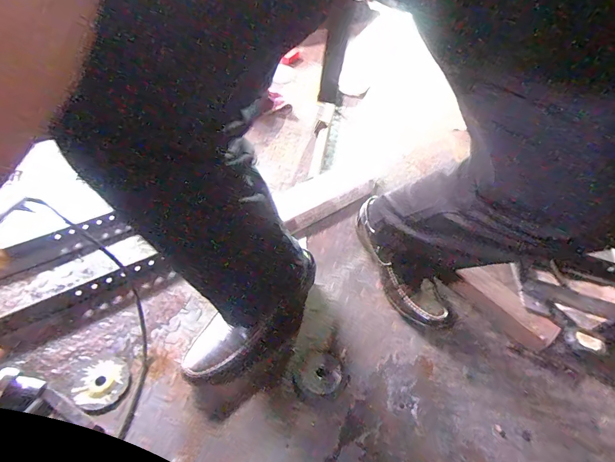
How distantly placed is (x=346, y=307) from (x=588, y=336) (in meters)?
0.44

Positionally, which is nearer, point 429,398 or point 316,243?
point 429,398

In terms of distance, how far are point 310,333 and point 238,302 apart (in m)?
0.15

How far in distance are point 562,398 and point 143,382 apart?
2.295 feet

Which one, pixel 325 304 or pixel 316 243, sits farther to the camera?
pixel 316 243

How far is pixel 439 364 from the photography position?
2.151 ft

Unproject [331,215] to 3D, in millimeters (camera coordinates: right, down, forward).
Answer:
(59, -37, 900)

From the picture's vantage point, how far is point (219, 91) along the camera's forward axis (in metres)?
0.39

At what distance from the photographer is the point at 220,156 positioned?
1.336 ft

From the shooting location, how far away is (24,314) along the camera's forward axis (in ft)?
2.06

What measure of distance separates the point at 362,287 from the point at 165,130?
51.6cm

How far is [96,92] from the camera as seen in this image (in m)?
0.30

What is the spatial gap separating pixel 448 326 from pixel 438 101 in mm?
873

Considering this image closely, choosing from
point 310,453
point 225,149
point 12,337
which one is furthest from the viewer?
point 12,337

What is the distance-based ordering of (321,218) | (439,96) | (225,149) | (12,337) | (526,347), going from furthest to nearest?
1. (439,96)
2. (321,218)
3. (526,347)
4. (12,337)
5. (225,149)

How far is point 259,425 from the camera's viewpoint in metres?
0.56

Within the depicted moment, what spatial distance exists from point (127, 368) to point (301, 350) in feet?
0.94

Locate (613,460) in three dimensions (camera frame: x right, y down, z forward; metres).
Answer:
(0.458, 0.343, 0.555)

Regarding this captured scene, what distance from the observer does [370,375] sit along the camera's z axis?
2.042 ft

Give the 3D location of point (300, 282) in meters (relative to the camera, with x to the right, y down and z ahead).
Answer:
(-0.013, 0.090, 0.640)

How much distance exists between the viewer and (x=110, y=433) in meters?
0.54

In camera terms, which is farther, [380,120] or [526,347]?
[380,120]

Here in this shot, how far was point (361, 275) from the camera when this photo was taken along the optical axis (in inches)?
30.74
